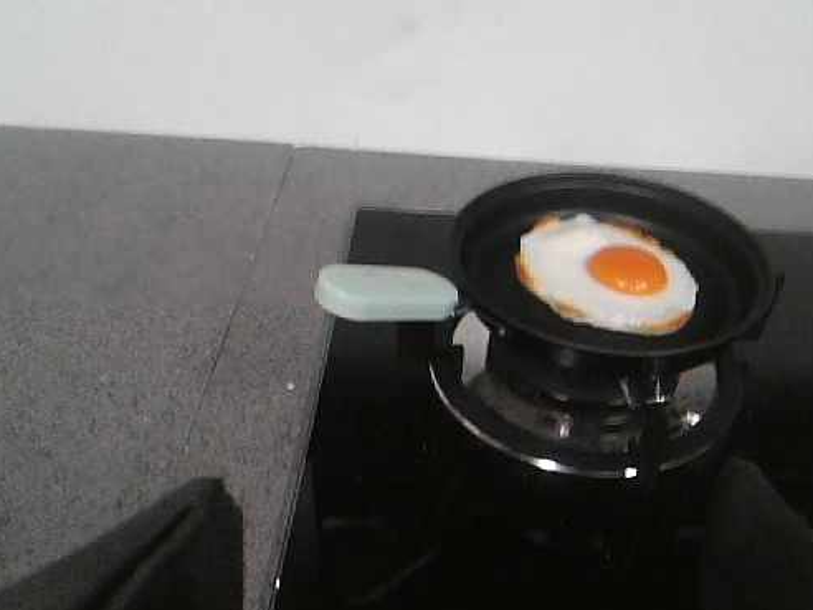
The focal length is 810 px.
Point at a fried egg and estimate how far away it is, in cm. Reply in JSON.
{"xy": [608, 273], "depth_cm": 41.1}
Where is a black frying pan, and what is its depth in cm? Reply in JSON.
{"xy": [496, 250], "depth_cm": 42.7}
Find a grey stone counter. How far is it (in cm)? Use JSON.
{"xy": [116, 331], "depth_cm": 46.6}
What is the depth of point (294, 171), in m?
0.624
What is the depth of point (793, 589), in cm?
9.0
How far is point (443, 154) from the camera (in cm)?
66.6
